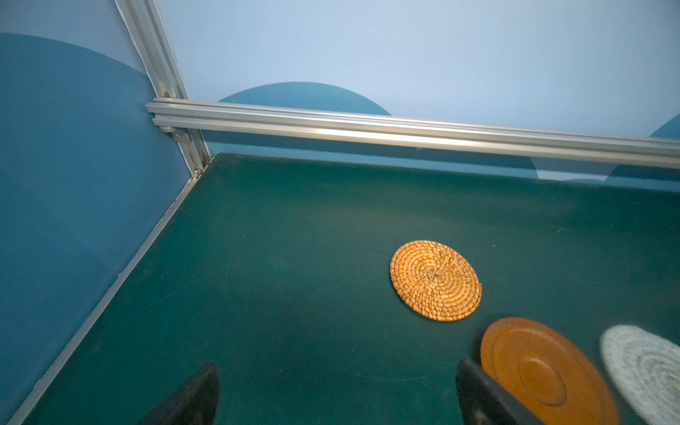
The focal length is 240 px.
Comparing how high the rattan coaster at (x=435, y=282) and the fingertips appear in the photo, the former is higher.
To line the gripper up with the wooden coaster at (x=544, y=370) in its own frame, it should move 19.8 centimeters to the right and 11.8 centimeters down.
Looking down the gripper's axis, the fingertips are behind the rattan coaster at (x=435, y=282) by 16.4 centimeters.
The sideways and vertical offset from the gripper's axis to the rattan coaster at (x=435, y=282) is 12.2 centimeters to the right and 8.6 centimeters down.
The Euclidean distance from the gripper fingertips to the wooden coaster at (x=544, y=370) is 24.4 centimeters.
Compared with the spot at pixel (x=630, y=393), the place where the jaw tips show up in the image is higher.
